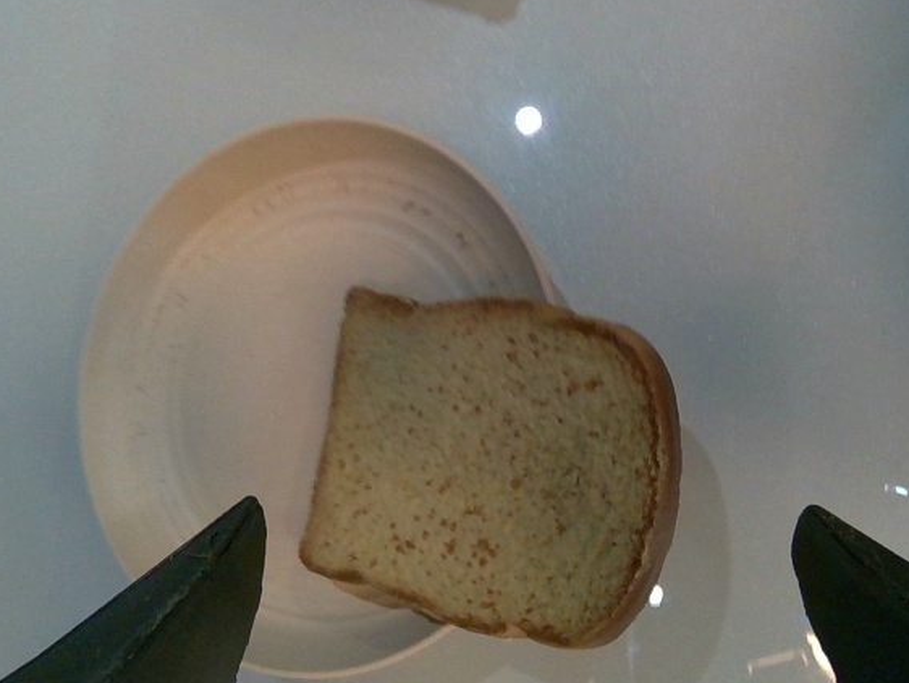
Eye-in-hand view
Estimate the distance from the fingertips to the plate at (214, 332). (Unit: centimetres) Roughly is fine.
23
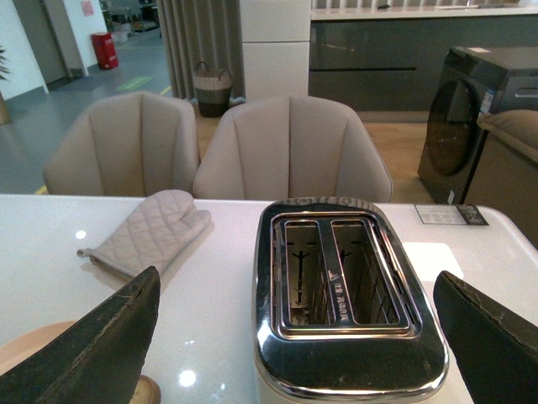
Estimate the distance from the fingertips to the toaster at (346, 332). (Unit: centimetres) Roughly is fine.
19
